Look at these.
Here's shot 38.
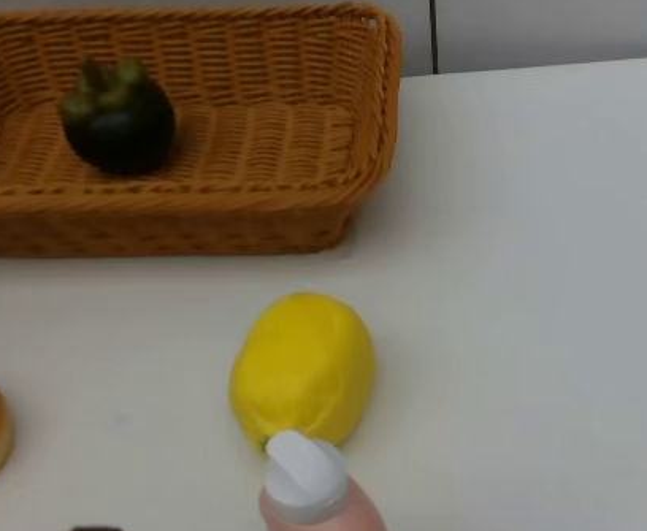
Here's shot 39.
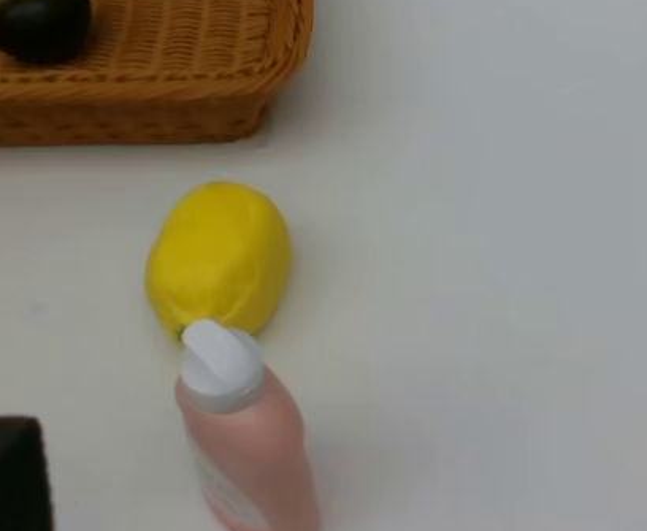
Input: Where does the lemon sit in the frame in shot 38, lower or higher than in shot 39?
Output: lower
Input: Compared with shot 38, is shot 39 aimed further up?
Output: no
